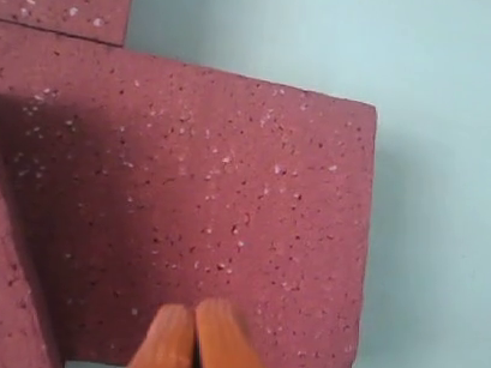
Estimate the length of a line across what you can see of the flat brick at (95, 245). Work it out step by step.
Physical size ≈ 11.6 cm
Edges: (72, 357), (135, 54)
Size in pixels = √((135 − 72)² + (357 − 54)²) = 309 px
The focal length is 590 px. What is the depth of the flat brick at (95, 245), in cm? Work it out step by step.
Depth = focal length × physical size / size in pixels = 590 × 11.6 / 309 = 22.1 cm
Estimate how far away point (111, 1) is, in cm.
23.1
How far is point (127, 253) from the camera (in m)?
0.220
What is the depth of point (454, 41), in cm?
32.3
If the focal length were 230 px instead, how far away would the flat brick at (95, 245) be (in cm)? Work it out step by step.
Depth = focal length × physical size / size in pixels = 230 × 11.6 / 309 = 8.6 cm
